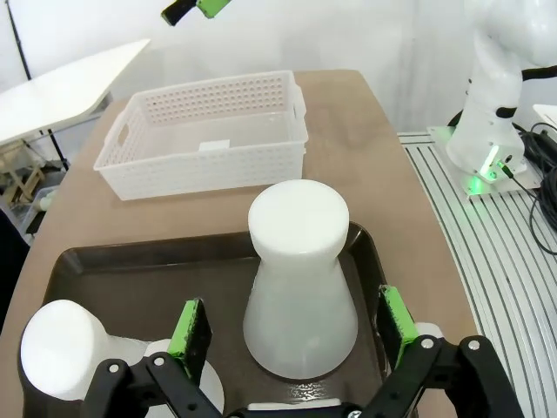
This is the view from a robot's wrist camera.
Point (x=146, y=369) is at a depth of 95 mm.
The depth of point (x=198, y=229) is 383 mm.
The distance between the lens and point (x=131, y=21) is 1047 mm.
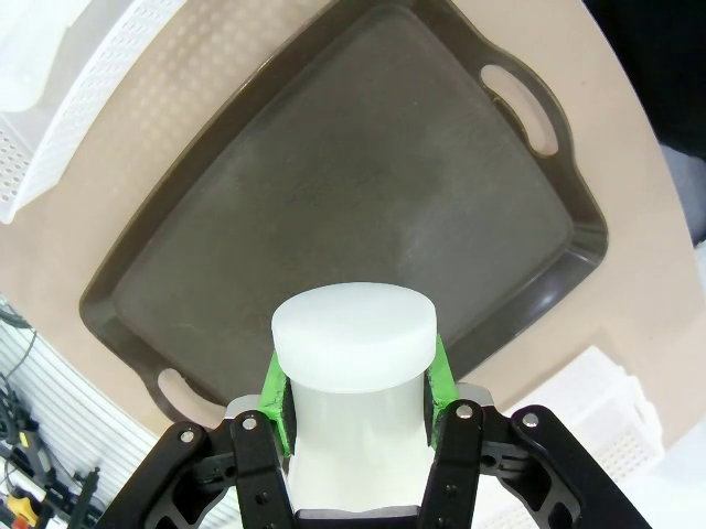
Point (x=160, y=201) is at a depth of 273 mm.
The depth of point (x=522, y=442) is 91 mm.
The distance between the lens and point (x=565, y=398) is 341 mm.
